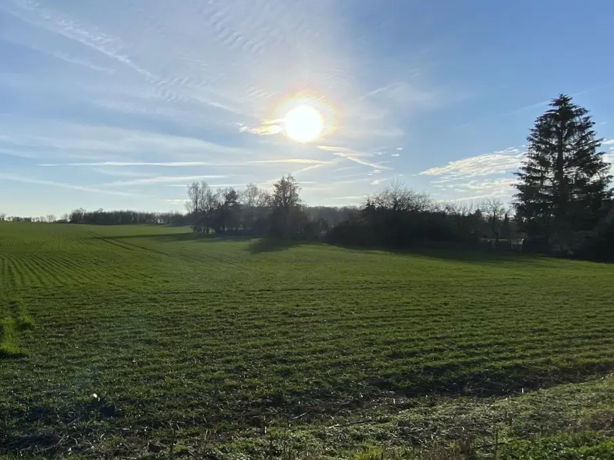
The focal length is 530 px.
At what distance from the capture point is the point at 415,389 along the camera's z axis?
10.1 m

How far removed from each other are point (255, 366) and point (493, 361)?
5.21 m

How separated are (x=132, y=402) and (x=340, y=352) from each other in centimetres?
540

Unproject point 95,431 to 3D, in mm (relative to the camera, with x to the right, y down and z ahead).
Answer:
(-2928, 2805, 6896)

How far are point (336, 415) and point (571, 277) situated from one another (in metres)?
30.5

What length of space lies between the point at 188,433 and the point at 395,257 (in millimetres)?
47090

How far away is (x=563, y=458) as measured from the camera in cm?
583

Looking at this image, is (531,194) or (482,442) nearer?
(482,442)

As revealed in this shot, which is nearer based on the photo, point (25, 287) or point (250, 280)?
point (25, 287)

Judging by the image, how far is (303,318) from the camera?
16.4 meters

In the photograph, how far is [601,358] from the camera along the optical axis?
1305 centimetres

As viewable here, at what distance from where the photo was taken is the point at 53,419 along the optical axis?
709cm

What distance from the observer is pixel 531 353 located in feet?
42.8

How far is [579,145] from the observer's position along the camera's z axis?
212 ft

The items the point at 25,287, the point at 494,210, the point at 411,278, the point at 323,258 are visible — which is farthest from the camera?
the point at 494,210

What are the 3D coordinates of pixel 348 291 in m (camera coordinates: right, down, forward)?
(1.69, 2.76, 23.92)

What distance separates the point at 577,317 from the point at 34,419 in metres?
17.0

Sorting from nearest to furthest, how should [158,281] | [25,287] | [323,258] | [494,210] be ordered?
[25,287] → [158,281] → [323,258] → [494,210]

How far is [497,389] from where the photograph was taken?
10.4 m

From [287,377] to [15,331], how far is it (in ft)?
23.8

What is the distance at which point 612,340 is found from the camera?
15117mm

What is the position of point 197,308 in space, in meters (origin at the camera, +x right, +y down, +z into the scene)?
(-3.70, 2.65, 17.18)
